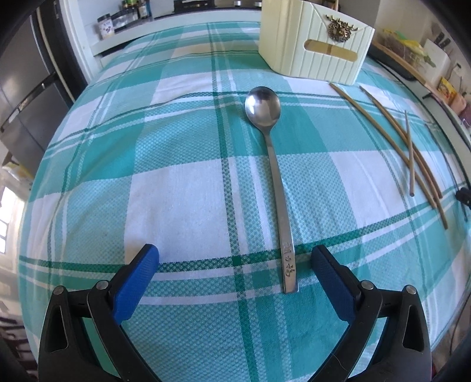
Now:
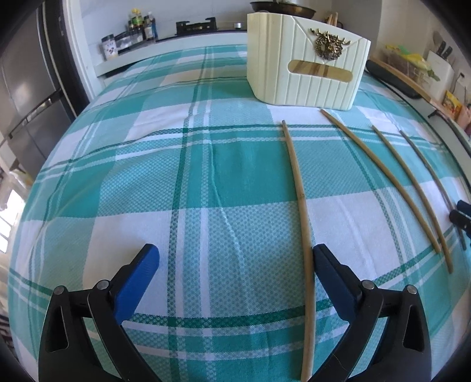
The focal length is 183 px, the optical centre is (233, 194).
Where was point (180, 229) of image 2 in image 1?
[233, 174]
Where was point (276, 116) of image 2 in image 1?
[293, 86]
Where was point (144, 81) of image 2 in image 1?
[152, 55]
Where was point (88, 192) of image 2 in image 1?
[118, 153]
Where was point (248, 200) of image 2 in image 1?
[286, 150]
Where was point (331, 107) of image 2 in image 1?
[337, 82]
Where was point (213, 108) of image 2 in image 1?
[235, 76]
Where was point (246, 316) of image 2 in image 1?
[302, 244]
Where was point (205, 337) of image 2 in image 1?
[271, 269]
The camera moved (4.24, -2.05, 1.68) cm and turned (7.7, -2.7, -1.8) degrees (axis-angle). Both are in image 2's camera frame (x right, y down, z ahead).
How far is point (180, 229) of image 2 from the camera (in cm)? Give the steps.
Same point in image 1: (233, 174)
Lens distortion: small
Corrected for the turn = (233, 174) rotated by (-7.7, 2.7, 1.8) degrees = (242, 199)
Shift in x = 242 - 180 = 62 px
Pixels from centre = 242 - 233 = 9 px
Depth = (focal length * move right - pixels from centre * move ahead) / shift = (183 * 4.24 - 9 * 1.68) / 62 = (775.92 - 15.12) / 62 = 760.8 / 62 = 12.3 cm
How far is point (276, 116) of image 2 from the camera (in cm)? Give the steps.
Same point in image 1: (293, 86)
Lens distortion: too large to triangulate
Depth by eye: about 19.6 cm
